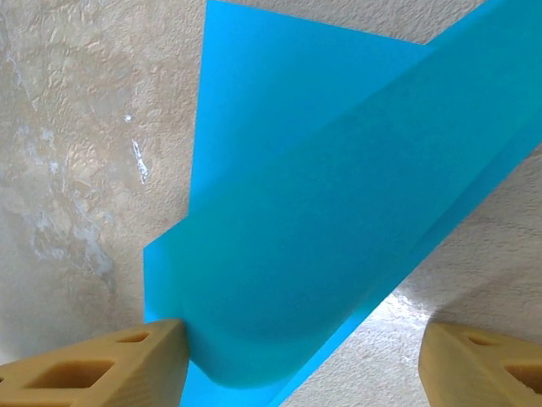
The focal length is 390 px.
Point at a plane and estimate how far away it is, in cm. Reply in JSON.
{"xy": [369, 187], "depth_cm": 8.2}
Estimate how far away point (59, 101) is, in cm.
11.5
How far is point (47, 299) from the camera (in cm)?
15.0
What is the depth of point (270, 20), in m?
0.081
